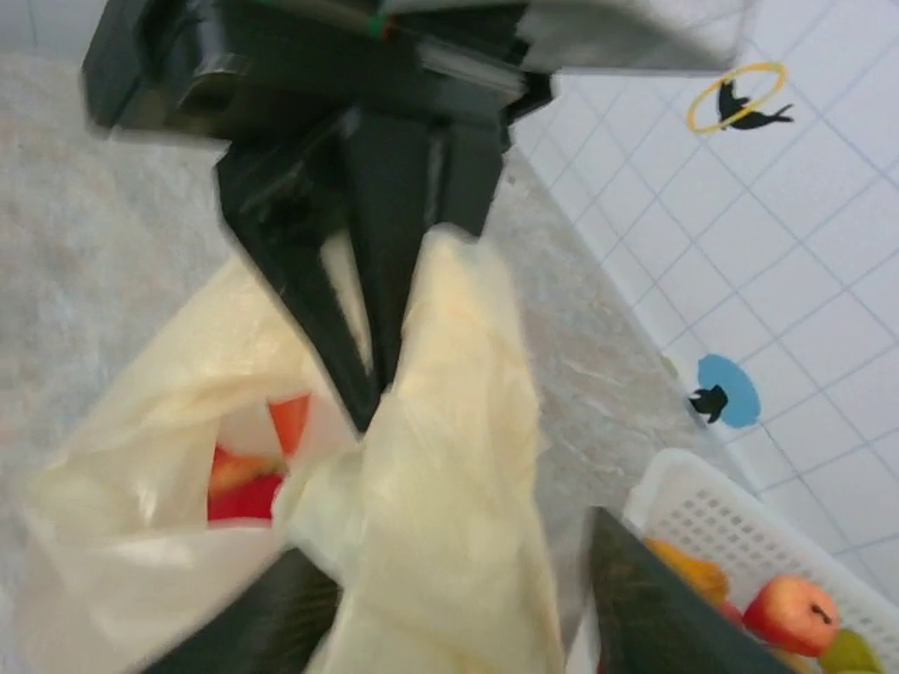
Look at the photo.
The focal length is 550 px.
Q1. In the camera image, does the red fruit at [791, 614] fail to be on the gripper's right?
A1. no

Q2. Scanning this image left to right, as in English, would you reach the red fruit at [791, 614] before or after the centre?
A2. after

